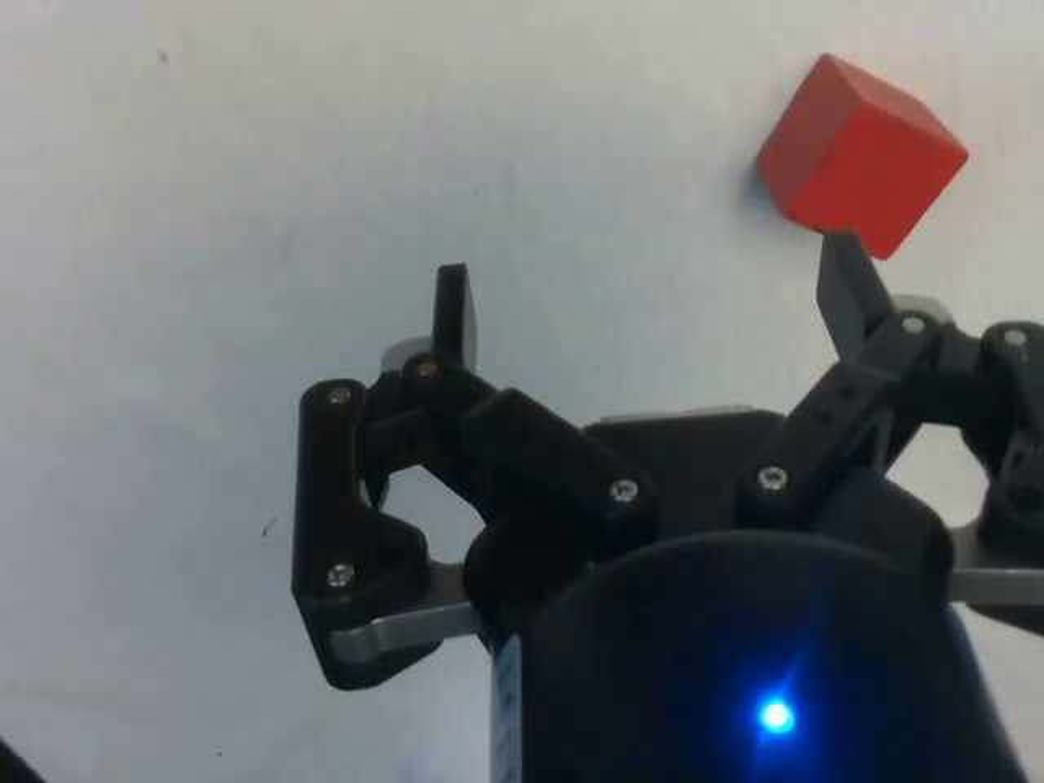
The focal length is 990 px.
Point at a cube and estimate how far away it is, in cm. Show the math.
Pixel: (857, 159)
Edge pixels: (783, 115), (929, 206)
Apparent size = √((929 − 783)² + (206 − 115)²) = 172 px
Physical size ≈ 6.5 cm
Depth = focal length × physical size / apparent size = 990 × 6.5 / 172 = 37.4 cm
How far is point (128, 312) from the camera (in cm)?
43.5
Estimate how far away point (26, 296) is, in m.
0.428
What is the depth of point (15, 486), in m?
0.496
